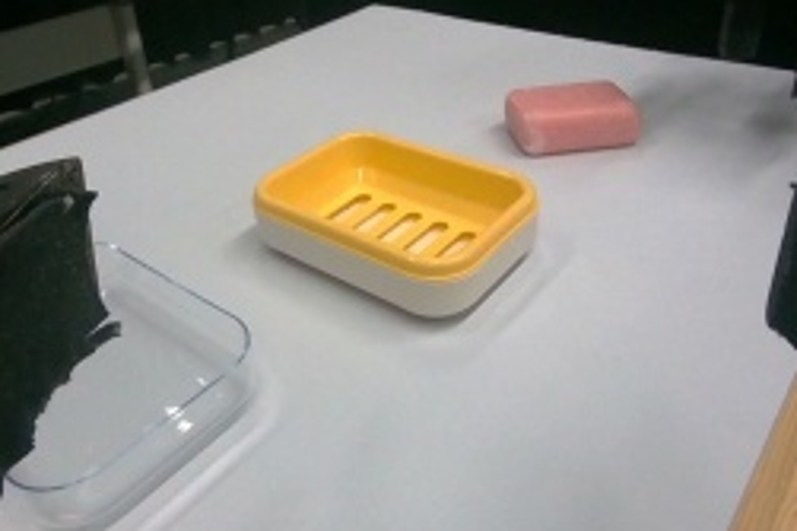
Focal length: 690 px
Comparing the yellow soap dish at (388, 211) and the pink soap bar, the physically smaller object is the pink soap bar.
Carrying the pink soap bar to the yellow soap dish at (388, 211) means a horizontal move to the left in the frame.
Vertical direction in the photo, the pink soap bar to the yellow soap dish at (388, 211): down.
